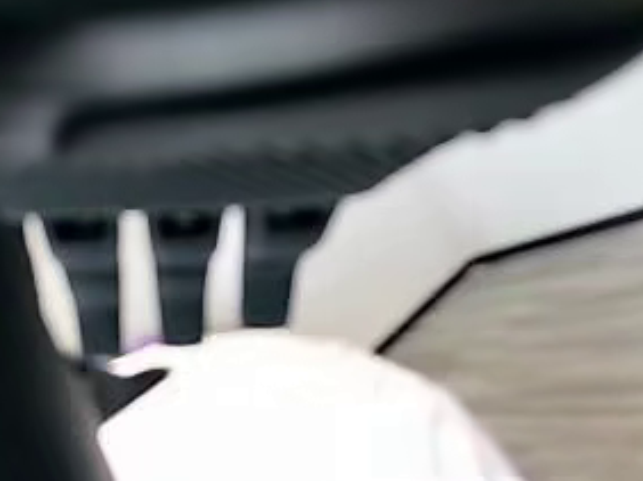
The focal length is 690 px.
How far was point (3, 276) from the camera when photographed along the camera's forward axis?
58 mm

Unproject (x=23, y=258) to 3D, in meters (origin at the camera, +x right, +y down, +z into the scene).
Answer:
(-0.028, 0.001, 0.061)

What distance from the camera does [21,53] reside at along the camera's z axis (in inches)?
1.90

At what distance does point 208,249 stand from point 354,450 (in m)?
0.513

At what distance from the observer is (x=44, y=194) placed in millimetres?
58

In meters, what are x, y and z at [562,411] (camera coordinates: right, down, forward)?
(0.483, 0.358, 1.515)

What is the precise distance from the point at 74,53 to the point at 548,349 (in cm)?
185.3

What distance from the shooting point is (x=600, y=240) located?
2.178m

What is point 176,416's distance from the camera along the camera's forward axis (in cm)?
67.9

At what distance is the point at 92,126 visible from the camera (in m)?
0.052

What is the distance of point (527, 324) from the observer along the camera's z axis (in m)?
1.970

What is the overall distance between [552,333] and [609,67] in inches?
74.18

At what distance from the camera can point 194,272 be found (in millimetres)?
151

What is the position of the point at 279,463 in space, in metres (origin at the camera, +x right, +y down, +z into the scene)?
(-0.036, 0.199, 0.600)

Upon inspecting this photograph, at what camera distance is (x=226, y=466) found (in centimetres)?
59.7
